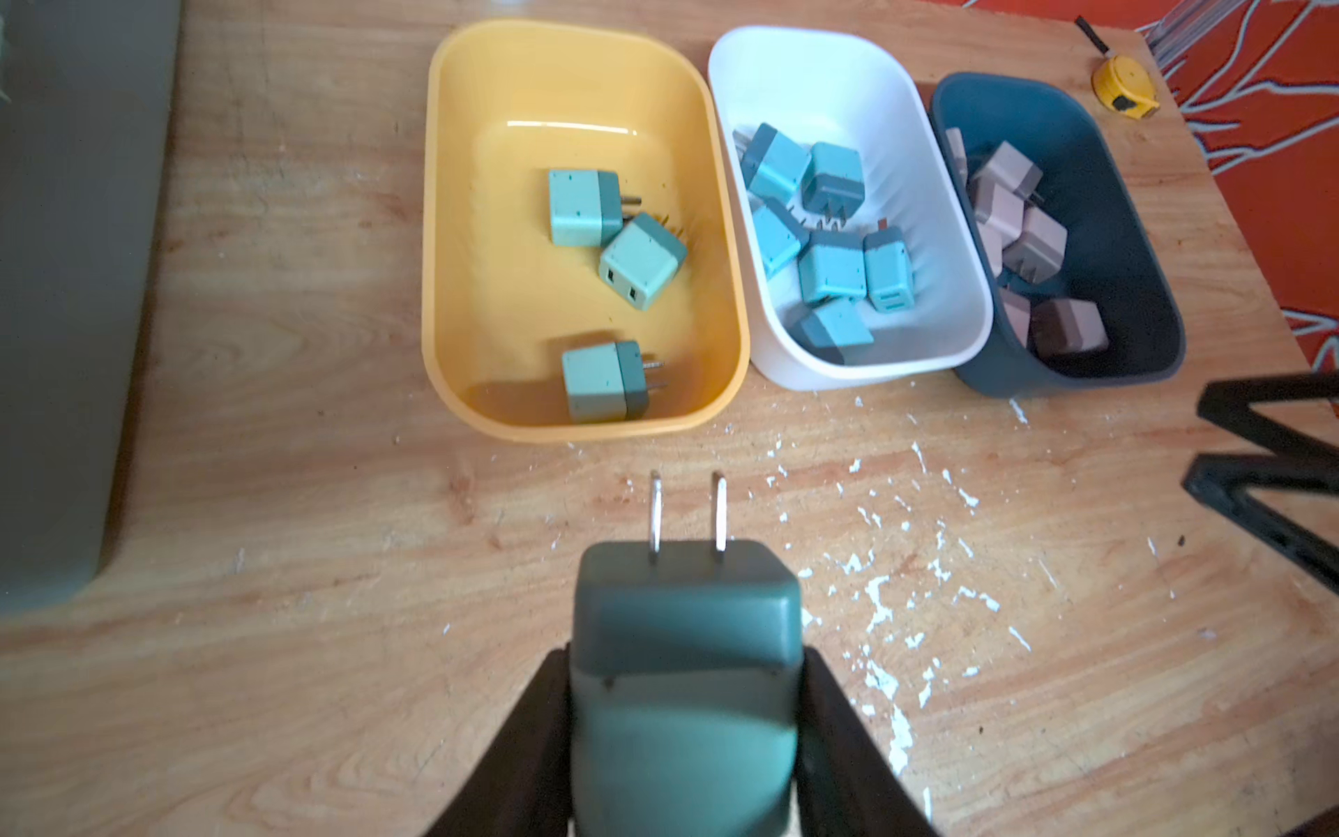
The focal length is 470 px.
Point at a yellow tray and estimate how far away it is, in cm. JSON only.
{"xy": [471, 145], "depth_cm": 31.1}
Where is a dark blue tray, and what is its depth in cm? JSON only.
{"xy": [1131, 239], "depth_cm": 36.8}
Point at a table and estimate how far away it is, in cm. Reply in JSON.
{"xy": [291, 688], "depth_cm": 22.4}
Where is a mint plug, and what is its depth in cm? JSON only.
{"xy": [685, 651], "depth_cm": 7.4}
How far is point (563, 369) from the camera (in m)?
0.267
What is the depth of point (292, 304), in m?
0.273
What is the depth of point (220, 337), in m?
0.260
